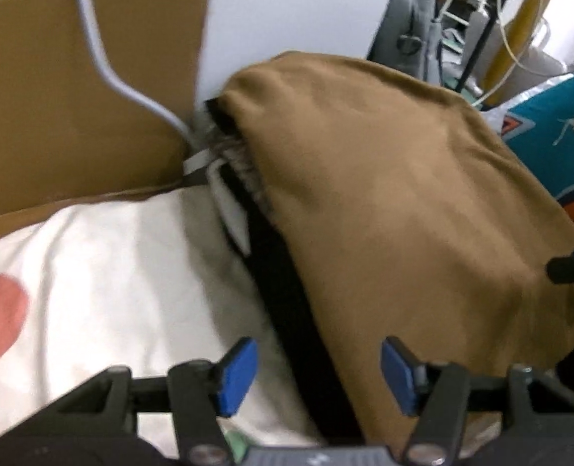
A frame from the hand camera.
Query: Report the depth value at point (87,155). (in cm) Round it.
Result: roughly 35 centimetres
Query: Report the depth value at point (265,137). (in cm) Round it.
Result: roughly 25 centimetres
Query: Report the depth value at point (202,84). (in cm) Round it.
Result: roughly 36 centimetres
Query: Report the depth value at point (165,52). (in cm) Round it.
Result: roughly 31 centimetres
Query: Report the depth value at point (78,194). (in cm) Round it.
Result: roughly 38 centimetres
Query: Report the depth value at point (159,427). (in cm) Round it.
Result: roughly 20 centimetres
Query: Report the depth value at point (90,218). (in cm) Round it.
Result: roughly 29 centimetres
